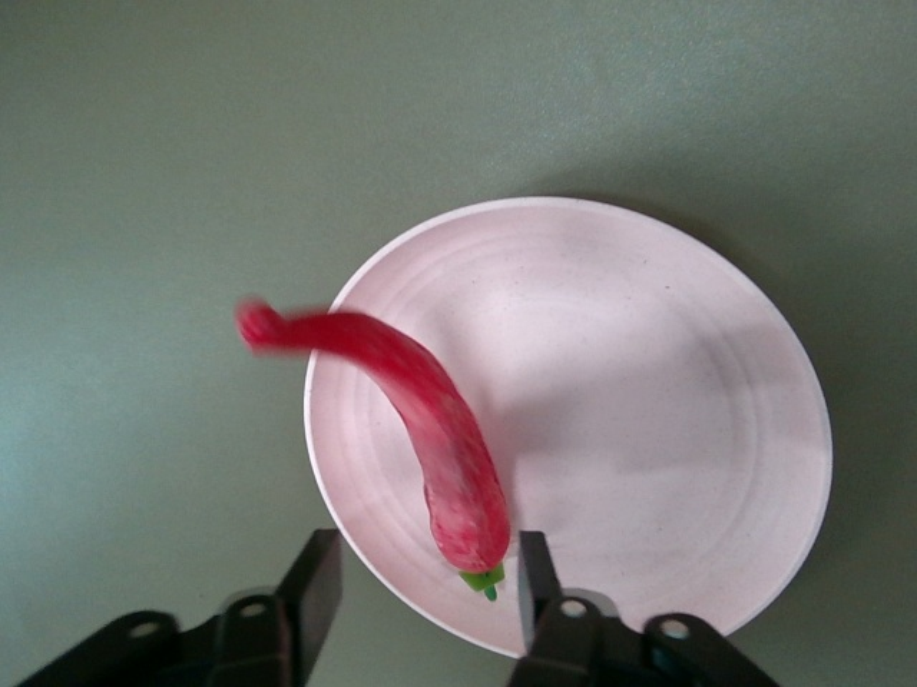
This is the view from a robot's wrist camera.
(1) State the lateral offset of the red chili pepper at (416, 415) with respect to the gripper tips. Give it in centimeters. Return JSON. Use signs: + is left.
Solution: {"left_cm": 0.6}
(2) Gripper vs the pink plate at (645, 401) in the camera picture: move up or move down to point straight at it? Return JSON.
Solution: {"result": "up"}
(3) For alignment with the pink plate at (645, 401), what lateral step should the arm take, in centimeters? Return JSON. Positive means left.
Solution: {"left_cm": -7.9}
(4) What is the forward (approach-axis) distance from the jaw tips to the red chili pepper at (416, 415), in centimeters? Return JSON.
Solution: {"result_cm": 3.5}
(5) Where does the red chili pepper at (416, 415) lie vertically with respect to the gripper's line of approach, according to the wrist camera, in centimeters? Return JSON. Positive means up.
Solution: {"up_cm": 3.6}
